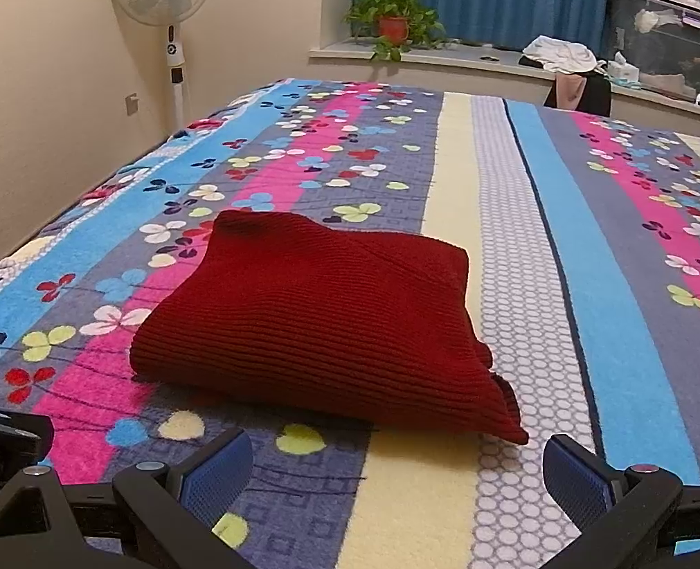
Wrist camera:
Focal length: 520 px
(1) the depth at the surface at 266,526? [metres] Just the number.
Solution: 0.347
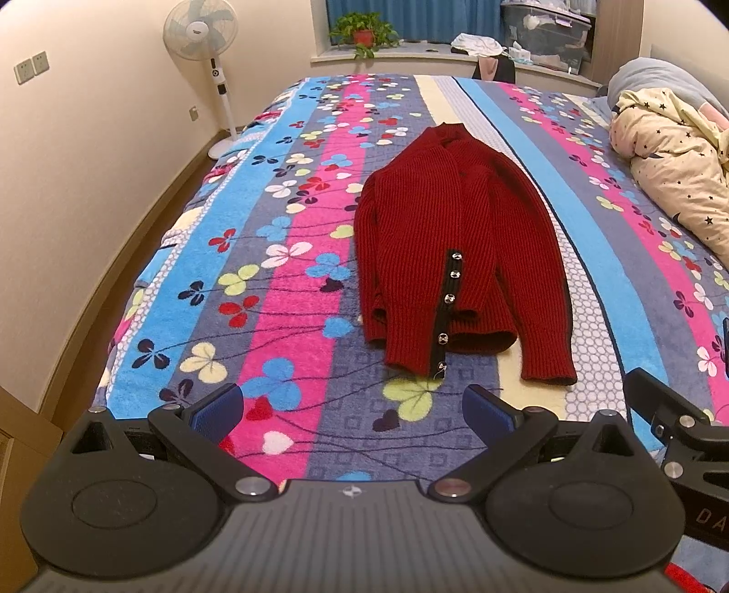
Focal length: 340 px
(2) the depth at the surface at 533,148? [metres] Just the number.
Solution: 0.815
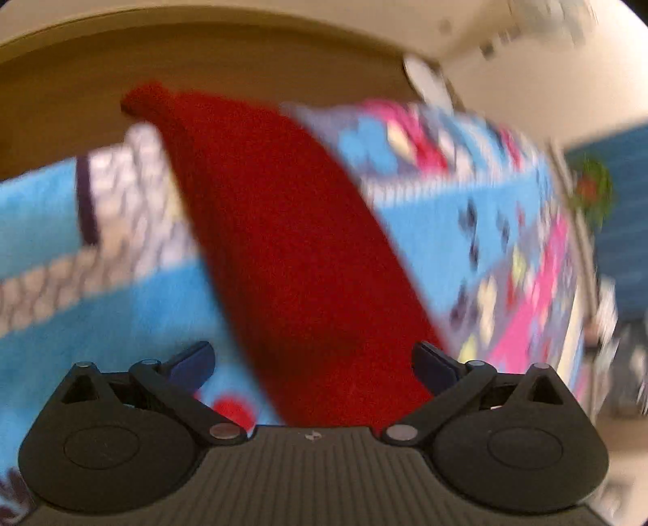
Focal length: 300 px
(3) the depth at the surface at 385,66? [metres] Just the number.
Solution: 1.196
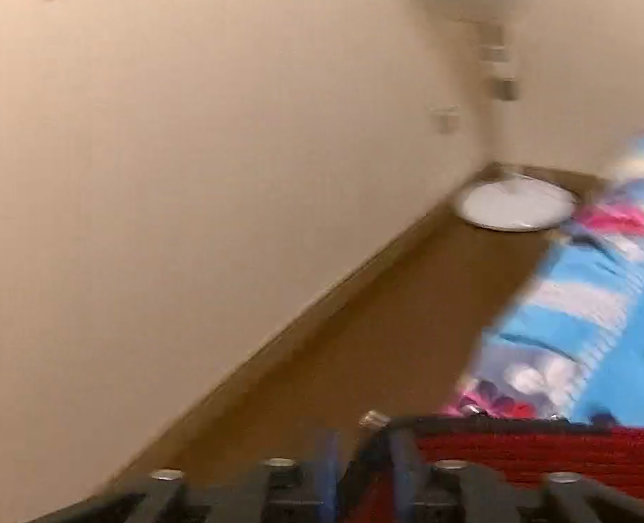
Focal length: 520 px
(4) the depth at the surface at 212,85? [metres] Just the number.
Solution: 1.080
